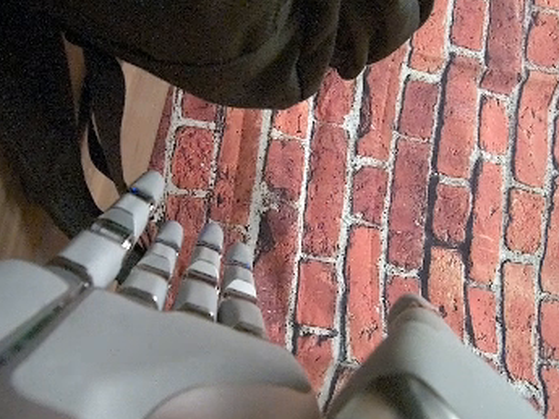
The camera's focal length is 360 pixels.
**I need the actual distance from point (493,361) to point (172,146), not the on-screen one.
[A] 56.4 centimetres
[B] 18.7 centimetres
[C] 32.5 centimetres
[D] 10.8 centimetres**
[A] 56.4 centimetres

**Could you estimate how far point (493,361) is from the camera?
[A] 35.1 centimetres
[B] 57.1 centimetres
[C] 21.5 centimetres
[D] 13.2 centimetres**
[B] 57.1 centimetres

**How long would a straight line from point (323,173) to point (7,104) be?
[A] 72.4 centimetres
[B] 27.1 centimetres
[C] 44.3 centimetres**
[C] 44.3 centimetres

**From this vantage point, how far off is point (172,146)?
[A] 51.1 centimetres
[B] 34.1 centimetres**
[A] 51.1 centimetres

